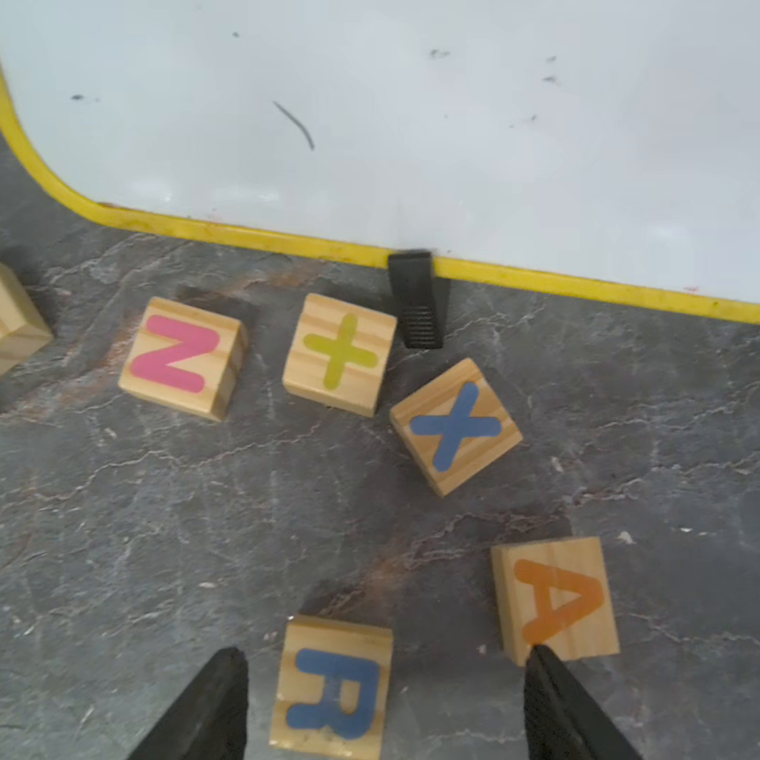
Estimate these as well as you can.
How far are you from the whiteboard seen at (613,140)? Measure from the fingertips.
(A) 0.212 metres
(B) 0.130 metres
(B)

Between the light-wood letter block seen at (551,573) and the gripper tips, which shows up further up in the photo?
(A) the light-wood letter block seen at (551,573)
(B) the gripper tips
(A)

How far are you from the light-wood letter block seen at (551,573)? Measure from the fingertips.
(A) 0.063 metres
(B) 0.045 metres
(A)

